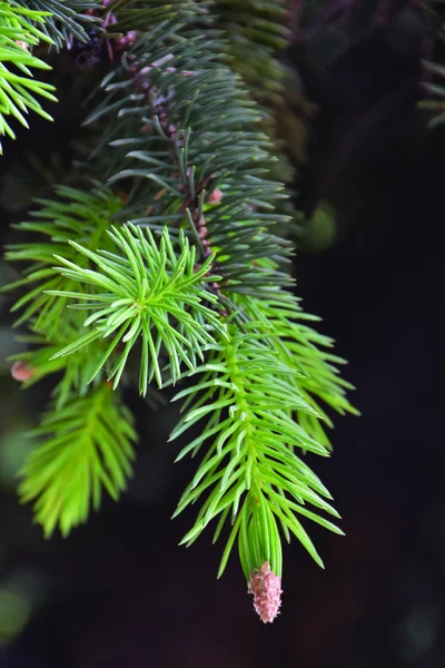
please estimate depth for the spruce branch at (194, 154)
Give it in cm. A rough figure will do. 26
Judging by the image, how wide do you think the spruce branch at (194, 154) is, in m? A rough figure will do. 0.05
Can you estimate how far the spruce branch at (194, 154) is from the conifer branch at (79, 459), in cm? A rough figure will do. 12
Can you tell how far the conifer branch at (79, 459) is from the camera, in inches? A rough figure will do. 12
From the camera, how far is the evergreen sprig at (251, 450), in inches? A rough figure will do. 9
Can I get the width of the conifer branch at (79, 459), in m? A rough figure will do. 0.04
